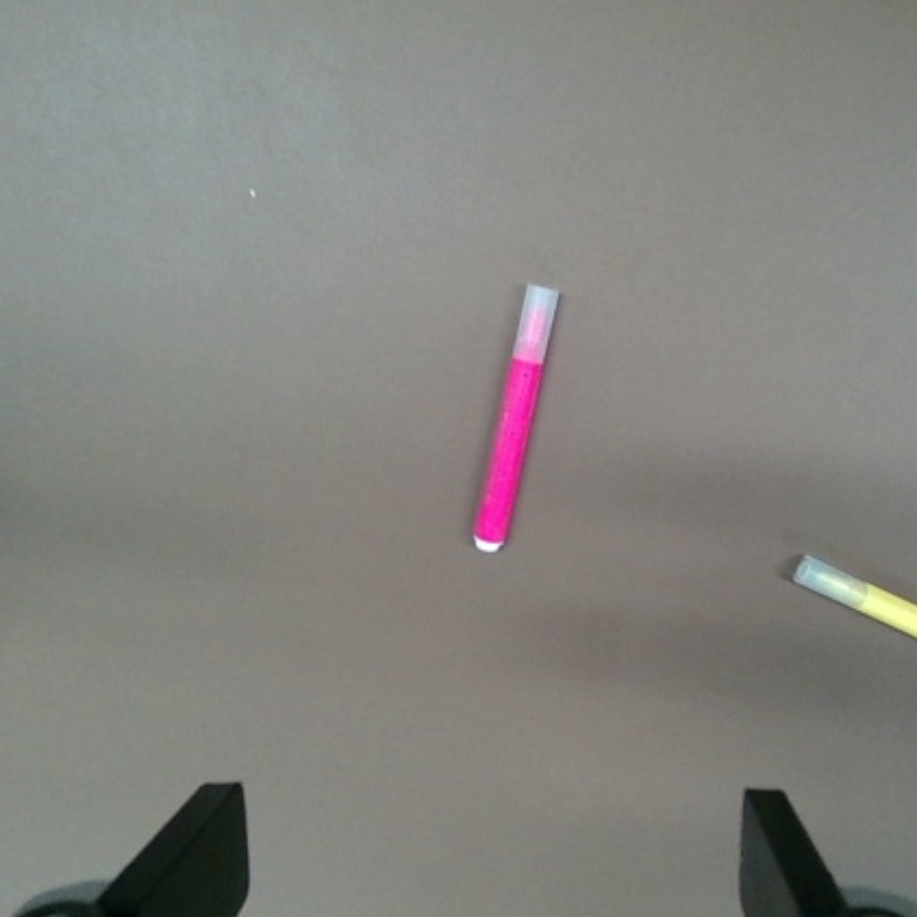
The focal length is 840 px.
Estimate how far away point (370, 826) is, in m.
0.47
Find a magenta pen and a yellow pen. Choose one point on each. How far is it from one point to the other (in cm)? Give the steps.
Magenta pen: pixel (537, 316), depth ≈ 39.8 cm
Yellow pen: pixel (811, 574), depth ≈ 43.5 cm
Difference in the image plane ≈ 18.9 cm
Depth difference = 43.5 - 39.8 = 3.7 cm
Total distance = √(difference in the image plane² + depth difference²) = √(18.9² + 3.7²) = 19.3 cm
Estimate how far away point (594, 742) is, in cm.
46.1
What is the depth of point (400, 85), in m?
0.38
